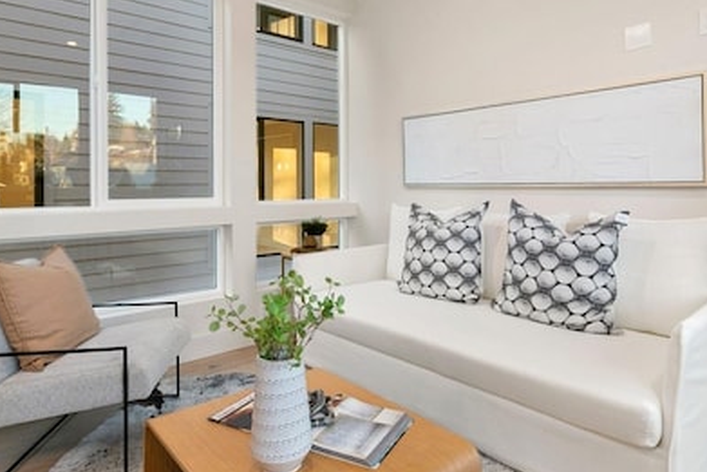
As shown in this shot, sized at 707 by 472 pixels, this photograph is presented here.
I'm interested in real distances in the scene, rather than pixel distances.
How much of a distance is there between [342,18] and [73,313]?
2929mm

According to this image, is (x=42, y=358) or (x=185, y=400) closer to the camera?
(x=42, y=358)

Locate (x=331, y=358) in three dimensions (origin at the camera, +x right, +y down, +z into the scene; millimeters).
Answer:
(-117, 672, 2954)

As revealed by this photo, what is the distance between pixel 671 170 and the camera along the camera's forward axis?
2386 millimetres

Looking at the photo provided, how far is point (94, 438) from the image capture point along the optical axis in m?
2.41

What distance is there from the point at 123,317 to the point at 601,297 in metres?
2.47

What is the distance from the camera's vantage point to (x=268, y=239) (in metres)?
3.86

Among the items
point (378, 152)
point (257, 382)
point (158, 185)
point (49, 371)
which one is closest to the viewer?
point (257, 382)

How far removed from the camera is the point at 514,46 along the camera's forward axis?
2984 mm

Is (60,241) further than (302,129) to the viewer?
No

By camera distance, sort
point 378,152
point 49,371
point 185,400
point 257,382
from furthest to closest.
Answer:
1. point 378,152
2. point 185,400
3. point 49,371
4. point 257,382

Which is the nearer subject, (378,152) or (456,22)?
(456,22)

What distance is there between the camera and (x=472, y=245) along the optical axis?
281 centimetres

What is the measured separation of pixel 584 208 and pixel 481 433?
1314 mm

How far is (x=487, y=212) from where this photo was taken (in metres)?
3.09

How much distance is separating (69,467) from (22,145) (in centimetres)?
164

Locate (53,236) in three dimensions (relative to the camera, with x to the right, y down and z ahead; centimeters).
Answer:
(-159, -1, 281)

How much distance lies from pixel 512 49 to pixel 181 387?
106 inches

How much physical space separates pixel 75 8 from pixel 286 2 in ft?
4.66

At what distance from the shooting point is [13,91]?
273cm

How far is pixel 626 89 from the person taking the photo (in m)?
2.50

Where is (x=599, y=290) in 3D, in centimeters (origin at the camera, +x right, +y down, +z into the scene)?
(106, 23, 223)

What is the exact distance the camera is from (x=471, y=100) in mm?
3265
